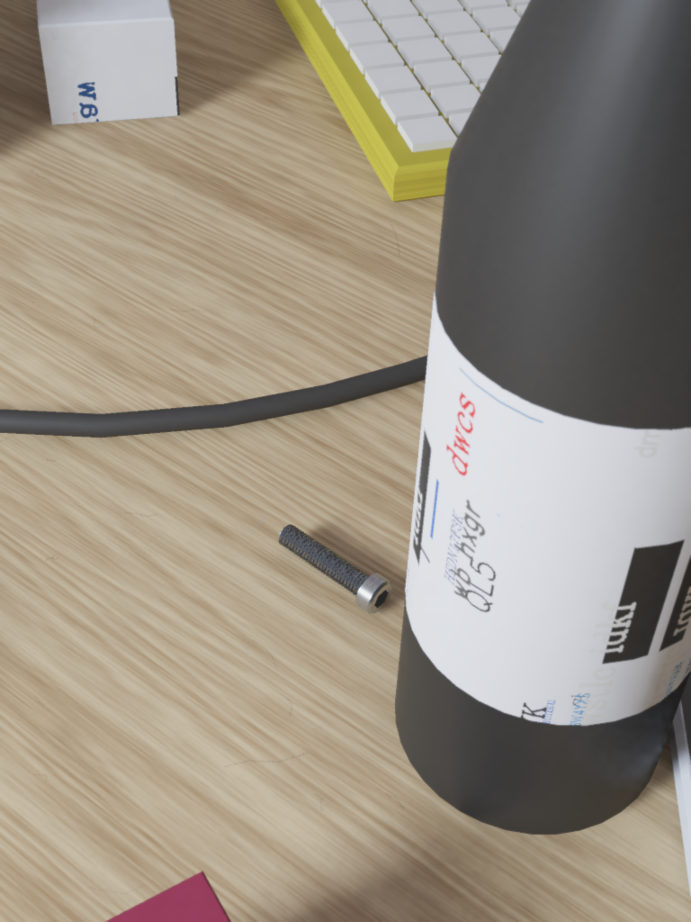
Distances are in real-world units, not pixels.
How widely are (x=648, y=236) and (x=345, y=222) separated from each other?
0.879 feet

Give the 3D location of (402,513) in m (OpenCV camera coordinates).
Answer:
(0.015, 0.014, 0.331)

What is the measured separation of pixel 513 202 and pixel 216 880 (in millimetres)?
153

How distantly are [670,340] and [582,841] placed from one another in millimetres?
132

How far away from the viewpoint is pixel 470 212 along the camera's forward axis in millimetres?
182

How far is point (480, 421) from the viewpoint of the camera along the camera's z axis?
200mm

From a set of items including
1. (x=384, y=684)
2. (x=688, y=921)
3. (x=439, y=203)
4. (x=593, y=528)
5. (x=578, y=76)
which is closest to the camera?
(x=578, y=76)

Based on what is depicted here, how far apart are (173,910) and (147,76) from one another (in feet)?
1.075

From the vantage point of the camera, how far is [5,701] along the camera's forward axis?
0.938 ft

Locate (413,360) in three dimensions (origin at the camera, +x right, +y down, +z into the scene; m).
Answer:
(0.020, -0.029, 0.366)

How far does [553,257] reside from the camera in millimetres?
173

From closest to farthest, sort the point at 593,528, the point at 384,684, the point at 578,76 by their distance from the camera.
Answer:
the point at 578,76 < the point at 593,528 < the point at 384,684

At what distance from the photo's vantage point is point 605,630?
0.219 metres

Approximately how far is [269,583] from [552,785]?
0.091 meters

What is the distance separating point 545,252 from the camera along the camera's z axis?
17.3 centimetres

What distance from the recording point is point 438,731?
258 millimetres

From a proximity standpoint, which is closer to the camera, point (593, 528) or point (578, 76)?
point (578, 76)

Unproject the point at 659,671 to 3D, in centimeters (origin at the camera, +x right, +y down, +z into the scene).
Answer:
(5.8, 3.8, 23.3)

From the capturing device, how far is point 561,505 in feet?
0.655

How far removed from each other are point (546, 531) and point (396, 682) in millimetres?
99

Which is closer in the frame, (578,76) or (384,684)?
(578,76)

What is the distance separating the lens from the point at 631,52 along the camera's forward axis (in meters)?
0.159
